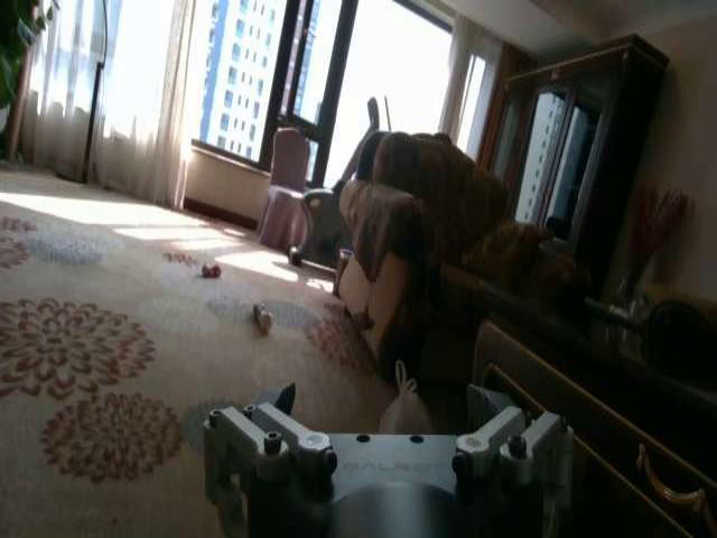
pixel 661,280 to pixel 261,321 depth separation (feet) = 3.1
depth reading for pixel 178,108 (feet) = 11.3
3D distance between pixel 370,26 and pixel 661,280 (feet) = 10.8
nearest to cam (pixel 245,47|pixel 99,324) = pixel 99,324
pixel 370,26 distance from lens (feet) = 13.2
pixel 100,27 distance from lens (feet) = 10.3
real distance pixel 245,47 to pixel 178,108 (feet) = 2.7
